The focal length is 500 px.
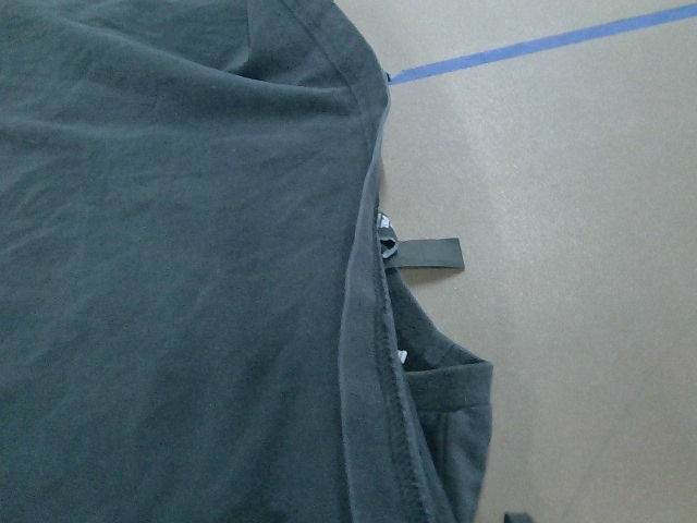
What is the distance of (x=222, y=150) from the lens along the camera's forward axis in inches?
11.14

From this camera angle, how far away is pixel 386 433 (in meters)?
0.183

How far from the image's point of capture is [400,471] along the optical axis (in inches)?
6.92

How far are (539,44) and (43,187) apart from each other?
0.298 m

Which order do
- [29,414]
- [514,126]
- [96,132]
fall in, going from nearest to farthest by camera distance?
1. [29,414]
2. [514,126]
3. [96,132]

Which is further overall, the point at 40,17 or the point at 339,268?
the point at 40,17

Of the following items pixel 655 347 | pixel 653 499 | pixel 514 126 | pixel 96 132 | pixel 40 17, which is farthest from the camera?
pixel 40 17

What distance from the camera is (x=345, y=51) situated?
0.969ft

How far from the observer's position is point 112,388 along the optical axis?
0.222 metres

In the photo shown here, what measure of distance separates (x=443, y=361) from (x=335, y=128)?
14.3cm

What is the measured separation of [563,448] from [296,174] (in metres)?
0.175

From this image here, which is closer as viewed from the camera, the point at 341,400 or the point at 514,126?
the point at 341,400

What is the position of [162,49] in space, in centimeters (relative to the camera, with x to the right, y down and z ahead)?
(-12.6, -14.2, 33.9)

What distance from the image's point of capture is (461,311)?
21.6 centimetres

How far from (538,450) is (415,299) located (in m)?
0.076

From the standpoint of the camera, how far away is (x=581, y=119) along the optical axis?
257mm

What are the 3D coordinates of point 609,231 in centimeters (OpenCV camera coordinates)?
(11.5, -1.3, 22.3)

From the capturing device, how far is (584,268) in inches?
8.51

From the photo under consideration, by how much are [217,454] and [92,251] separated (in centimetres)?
13.1

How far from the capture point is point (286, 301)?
0.749 feet

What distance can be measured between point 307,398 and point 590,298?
4.88 inches

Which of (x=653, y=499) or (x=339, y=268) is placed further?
(x=339, y=268)

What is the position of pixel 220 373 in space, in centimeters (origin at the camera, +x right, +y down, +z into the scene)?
(-5.6, 4.9, 21.6)
